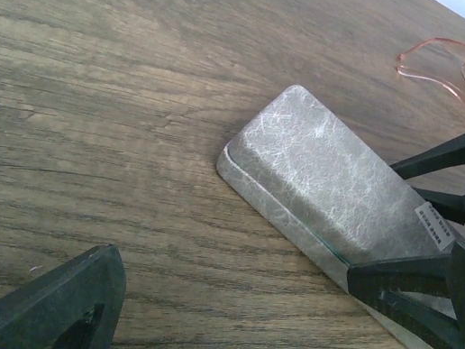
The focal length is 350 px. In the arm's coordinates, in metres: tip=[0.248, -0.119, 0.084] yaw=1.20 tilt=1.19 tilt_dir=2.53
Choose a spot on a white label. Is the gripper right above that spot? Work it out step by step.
White label: at (435, 225)
Going straight down, the gripper lands at: (194, 319)
Error right in the image ≈ 0.123 m
Error up in the image ≈ 0.055 m
Image right, in the arm's axes = (cos(yaw), sin(yaw)) = (cos(1.20), sin(1.20)) = (0.362, 0.932)
Image up, in the arm's axes = (-sin(yaw), cos(yaw)) = (-0.932, 0.362)
Move = error right × image right + error up × image up = 0.123 × (0.362, 0.932) + 0.055 × (-0.932, 0.362) = (-0.007, 0.135) m
New position = tip + move = (0.248, -0.119) + (-0.007, 0.135) = (0.241, 0.016) m
Length of the move = √((-0.007)² + 0.135²) = 0.135 m
Lined up (within 0.02 m)? 0.135 ≥ 0.02, so no
